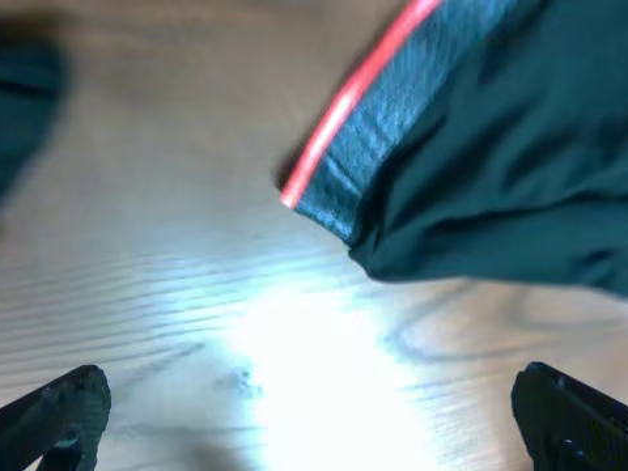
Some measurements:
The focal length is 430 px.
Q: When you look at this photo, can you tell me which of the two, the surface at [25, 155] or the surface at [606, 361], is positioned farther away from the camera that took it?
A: Depth comparison of the surface at [25, 155] and the surface at [606, 361]: the farther is the surface at [606, 361].
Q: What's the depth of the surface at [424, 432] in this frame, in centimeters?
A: Seen from the camera, the surface at [424, 432] lies at a depth of 32.9 centimetres.
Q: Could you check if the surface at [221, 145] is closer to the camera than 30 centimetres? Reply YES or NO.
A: YES.
